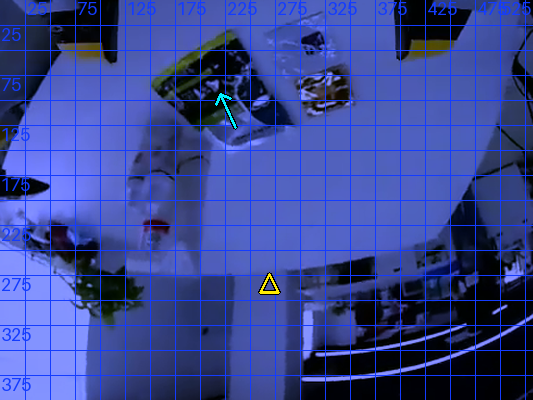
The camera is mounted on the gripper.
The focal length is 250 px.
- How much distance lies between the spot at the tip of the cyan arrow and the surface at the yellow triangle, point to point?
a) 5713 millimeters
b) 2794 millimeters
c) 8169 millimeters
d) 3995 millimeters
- b
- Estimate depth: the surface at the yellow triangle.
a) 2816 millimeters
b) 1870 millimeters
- a
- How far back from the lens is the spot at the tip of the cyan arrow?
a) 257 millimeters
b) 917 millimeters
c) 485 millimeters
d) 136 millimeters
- a
